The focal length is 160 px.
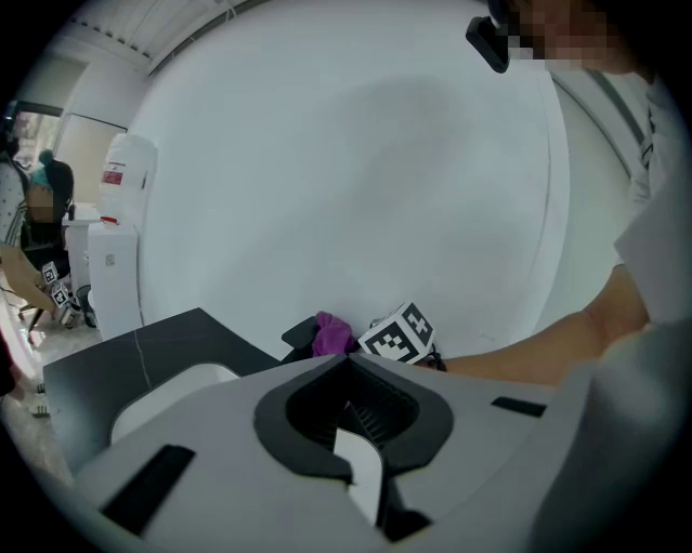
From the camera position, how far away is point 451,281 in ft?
0.987

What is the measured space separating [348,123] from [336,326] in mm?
440

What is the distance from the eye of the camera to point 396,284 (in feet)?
1.063

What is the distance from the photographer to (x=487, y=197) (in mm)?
258

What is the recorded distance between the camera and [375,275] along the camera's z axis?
331mm

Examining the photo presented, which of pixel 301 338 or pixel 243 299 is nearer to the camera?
pixel 301 338

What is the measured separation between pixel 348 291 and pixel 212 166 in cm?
59.3

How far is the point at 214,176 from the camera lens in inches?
15.23

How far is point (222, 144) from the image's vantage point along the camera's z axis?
368 millimetres

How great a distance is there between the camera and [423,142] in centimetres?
26.8

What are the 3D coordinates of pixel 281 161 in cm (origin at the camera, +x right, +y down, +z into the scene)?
(-15.9, -28.1, 33.6)

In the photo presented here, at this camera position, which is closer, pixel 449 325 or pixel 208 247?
pixel 449 325

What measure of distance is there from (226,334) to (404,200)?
1.976ft

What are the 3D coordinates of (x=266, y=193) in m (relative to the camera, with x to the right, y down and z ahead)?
(-0.195, -0.206, 0.355)

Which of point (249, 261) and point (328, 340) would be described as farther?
point (249, 261)

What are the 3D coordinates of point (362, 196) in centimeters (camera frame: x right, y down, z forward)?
(3.3, -16.4, 31.2)

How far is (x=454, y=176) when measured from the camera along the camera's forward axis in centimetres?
26.8

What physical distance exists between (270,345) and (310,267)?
0.256 metres

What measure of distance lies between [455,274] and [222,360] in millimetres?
593

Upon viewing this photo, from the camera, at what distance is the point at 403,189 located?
0.965 feet

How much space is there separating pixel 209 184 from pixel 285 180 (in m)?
0.310
